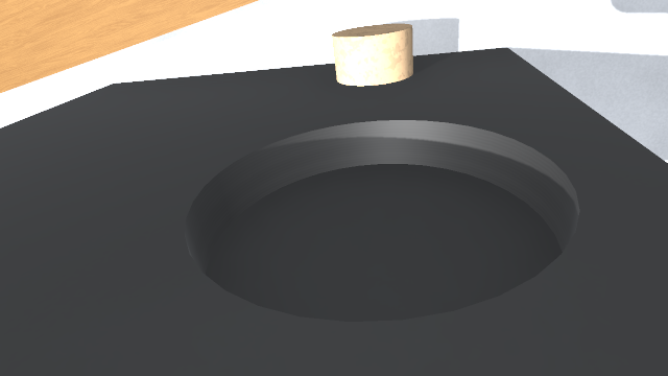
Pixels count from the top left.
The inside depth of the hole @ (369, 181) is 0.4 inches.
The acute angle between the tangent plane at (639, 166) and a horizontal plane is 90 deg.
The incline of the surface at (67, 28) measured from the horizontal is 0 deg.
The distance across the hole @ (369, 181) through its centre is 2.1 inches.
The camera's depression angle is 60 deg.
